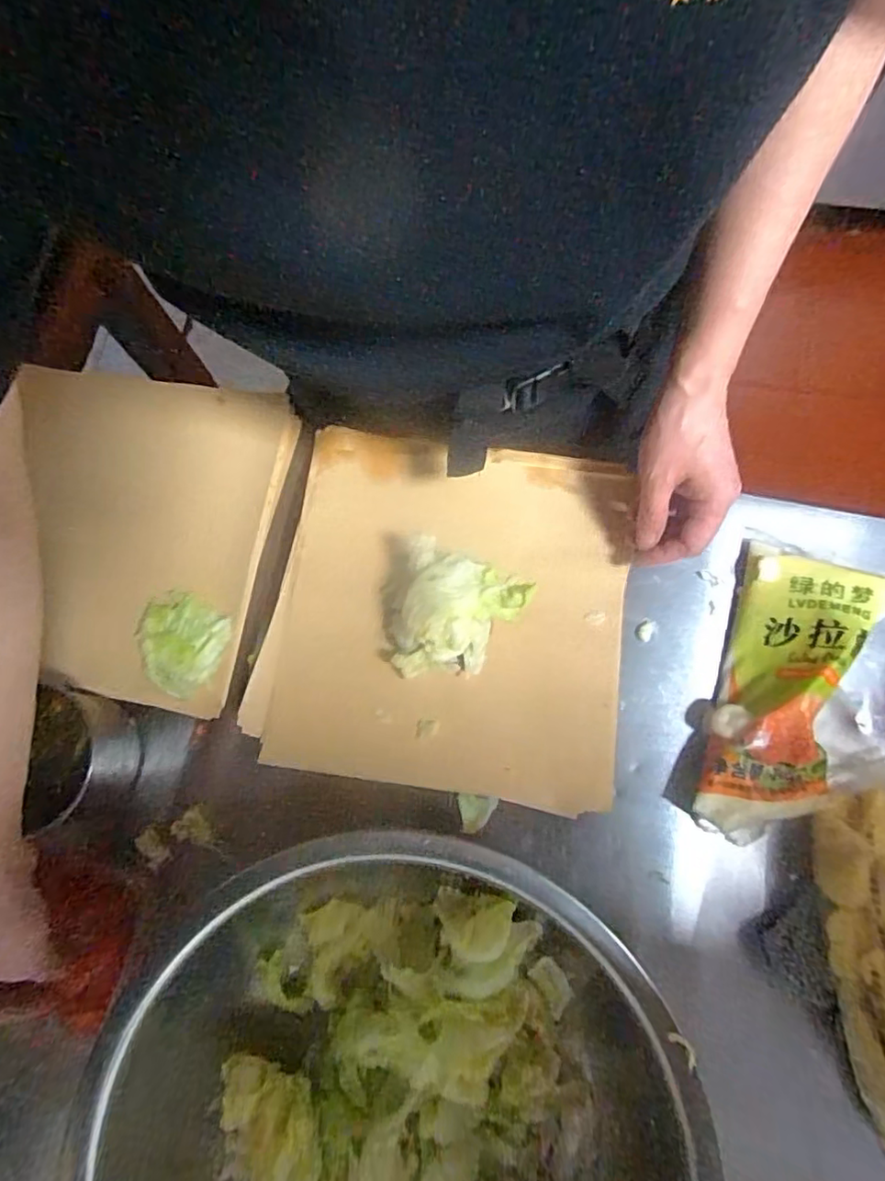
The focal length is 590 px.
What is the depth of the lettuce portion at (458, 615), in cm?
49.3
